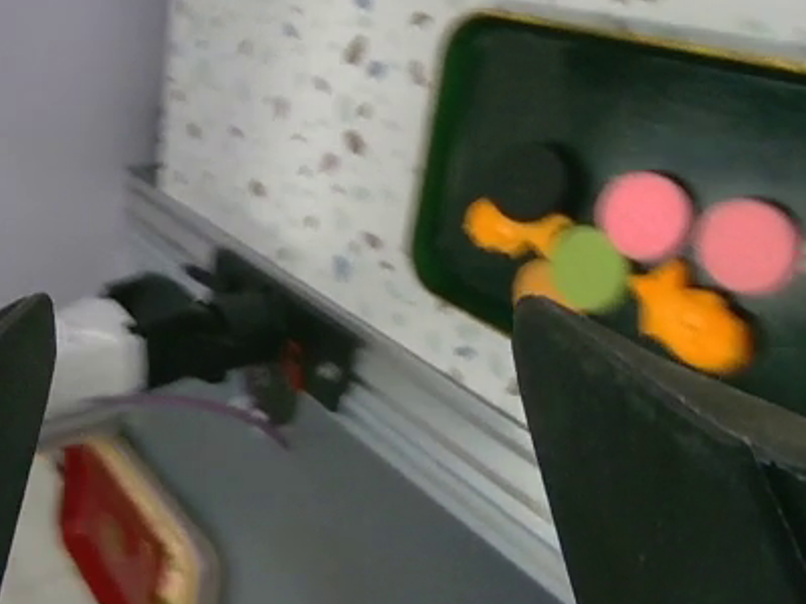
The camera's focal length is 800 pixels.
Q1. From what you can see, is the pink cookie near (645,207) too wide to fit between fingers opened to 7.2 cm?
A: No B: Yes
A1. A

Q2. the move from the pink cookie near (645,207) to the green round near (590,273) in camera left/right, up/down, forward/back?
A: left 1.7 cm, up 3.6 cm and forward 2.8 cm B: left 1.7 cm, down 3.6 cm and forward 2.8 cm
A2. B

